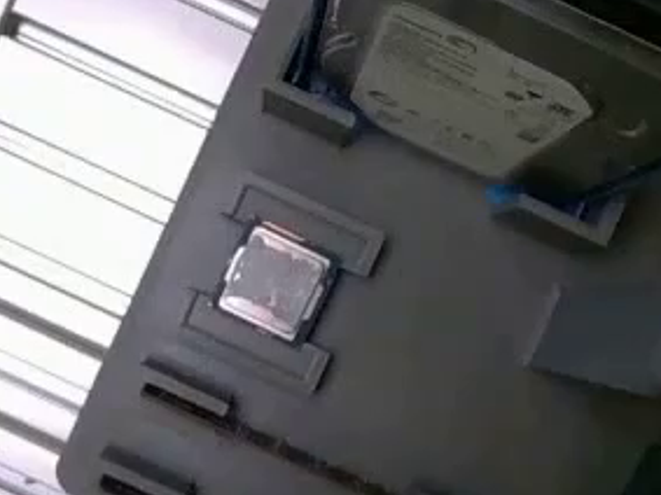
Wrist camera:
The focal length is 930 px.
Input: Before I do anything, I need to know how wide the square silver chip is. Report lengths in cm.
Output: Approximately 3.5 cm
